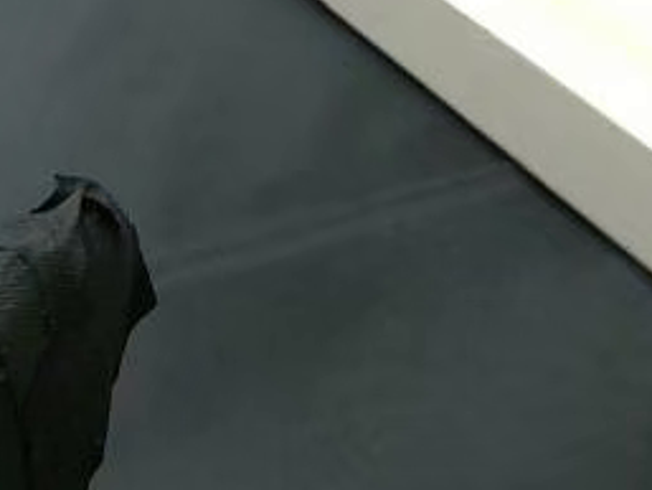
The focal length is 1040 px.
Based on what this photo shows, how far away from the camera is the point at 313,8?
404 millimetres

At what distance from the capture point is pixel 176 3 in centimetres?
38.7

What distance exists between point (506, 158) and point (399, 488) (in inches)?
5.78

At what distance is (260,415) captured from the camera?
0.740ft

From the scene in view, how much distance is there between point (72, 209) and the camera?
9.0 centimetres

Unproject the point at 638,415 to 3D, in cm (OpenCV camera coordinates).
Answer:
(7.3, 4.0, 24.2)

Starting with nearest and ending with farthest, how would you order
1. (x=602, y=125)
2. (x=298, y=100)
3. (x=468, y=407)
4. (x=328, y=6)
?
(x=468, y=407) → (x=602, y=125) → (x=298, y=100) → (x=328, y=6)

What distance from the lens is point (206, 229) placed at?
0.276 m

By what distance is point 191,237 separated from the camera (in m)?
0.271

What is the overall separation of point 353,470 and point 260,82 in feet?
0.546

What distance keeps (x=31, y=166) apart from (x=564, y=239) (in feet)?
0.495

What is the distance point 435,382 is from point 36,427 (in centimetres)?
16.9

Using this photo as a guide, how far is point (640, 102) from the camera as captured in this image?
0.302m

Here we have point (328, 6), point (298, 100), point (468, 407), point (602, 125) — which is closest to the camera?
point (468, 407)

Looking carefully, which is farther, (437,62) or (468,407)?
(437,62)

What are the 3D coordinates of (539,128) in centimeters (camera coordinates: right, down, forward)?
(6.7, -3.6, 31.8)

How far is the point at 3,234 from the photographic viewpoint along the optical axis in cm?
8.9

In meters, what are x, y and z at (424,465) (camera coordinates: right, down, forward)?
(0.021, 0.046, 0.220)

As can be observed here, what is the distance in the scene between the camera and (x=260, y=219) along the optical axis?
0.283 m

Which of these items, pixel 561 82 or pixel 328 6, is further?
pixel 328 6

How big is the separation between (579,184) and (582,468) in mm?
108

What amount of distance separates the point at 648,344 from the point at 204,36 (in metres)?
0.190

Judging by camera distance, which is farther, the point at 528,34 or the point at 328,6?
the point at 328,6
